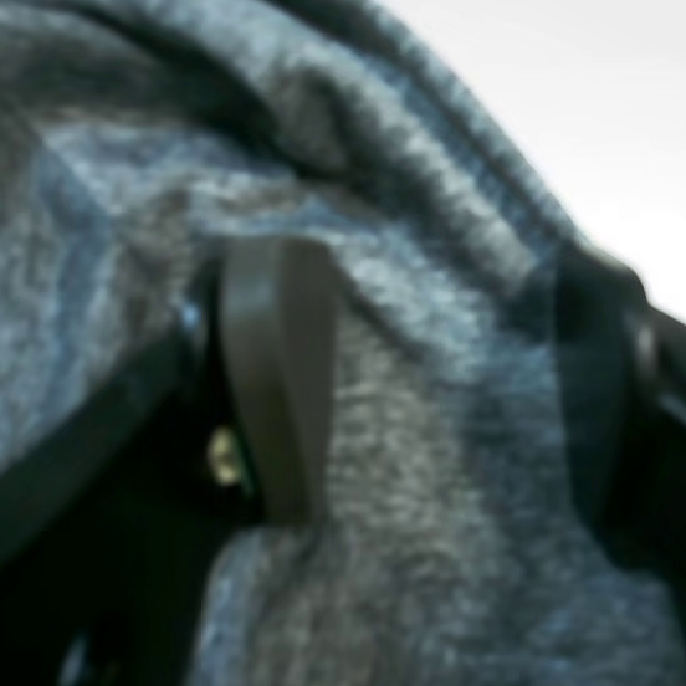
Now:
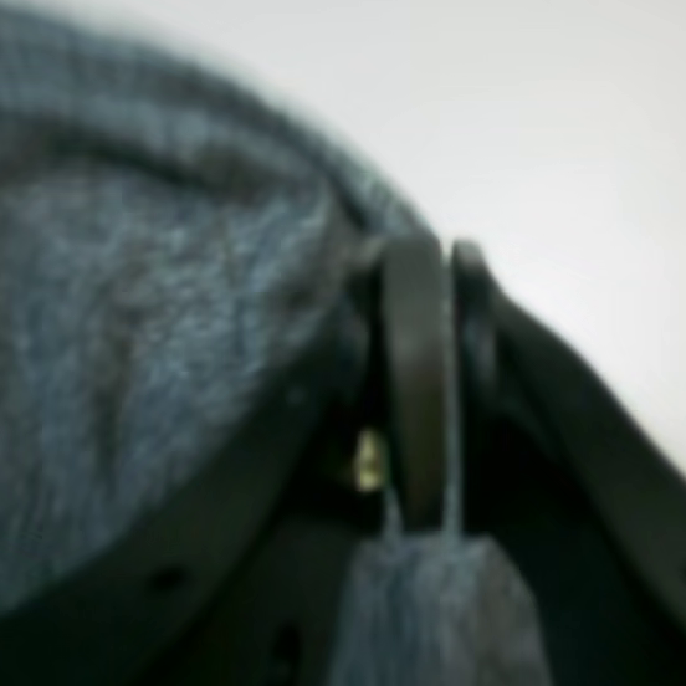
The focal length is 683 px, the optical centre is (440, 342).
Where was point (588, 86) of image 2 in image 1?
out of view
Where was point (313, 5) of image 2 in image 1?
out of view
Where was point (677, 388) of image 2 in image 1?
out of view
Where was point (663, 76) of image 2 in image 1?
out of view
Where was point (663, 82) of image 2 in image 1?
out of view
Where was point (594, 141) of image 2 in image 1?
out of view
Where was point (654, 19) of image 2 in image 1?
out of view
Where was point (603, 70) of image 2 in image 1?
out of view
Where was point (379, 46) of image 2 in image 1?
out of view
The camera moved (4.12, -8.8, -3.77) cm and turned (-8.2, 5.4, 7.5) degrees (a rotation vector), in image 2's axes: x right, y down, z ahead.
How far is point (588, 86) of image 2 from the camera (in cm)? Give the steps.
Match in image 1: out of view, so can't triangulate
Depth ≈ 18.8 cm
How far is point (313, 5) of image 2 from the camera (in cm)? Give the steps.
Match in image 1: out of view, so can't triangulate
Depth ≈ 17.7 cm
